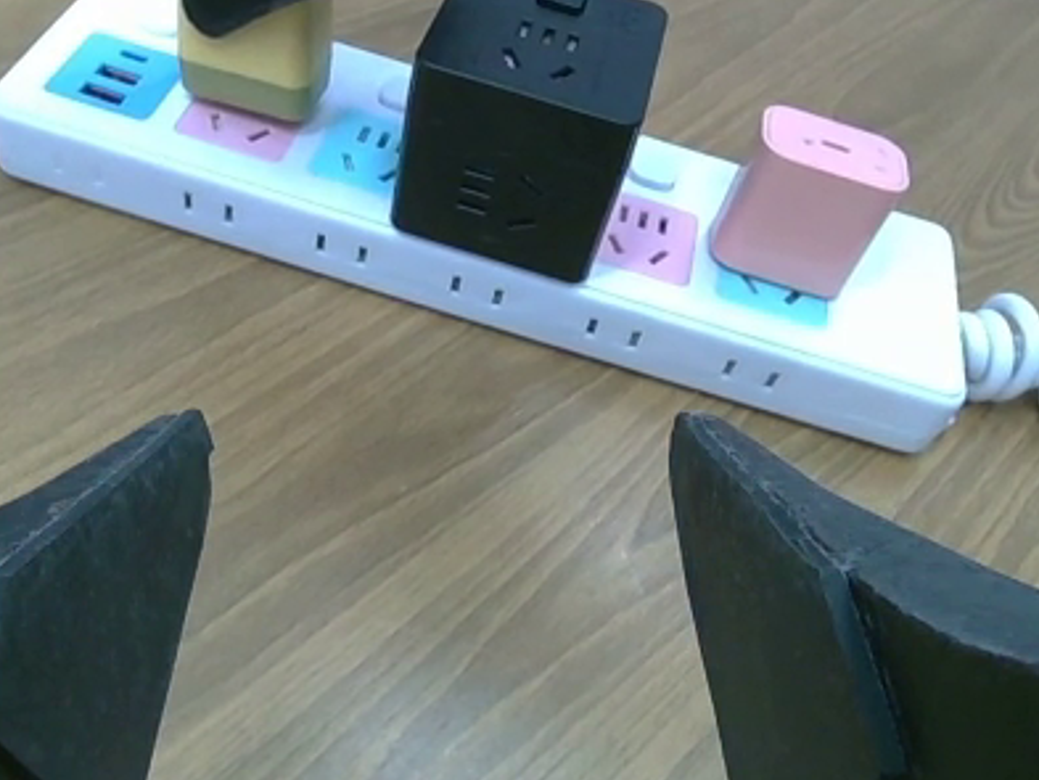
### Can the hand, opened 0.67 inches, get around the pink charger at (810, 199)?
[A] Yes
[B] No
B

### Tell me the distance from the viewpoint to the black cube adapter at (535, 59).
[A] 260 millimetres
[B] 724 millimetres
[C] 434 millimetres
A

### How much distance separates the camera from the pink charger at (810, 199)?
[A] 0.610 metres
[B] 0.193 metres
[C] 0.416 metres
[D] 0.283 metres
D

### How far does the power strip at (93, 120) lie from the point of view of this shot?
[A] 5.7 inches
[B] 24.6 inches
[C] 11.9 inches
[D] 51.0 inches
C

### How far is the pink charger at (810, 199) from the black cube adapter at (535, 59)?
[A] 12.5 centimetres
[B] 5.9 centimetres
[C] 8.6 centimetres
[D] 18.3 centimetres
C

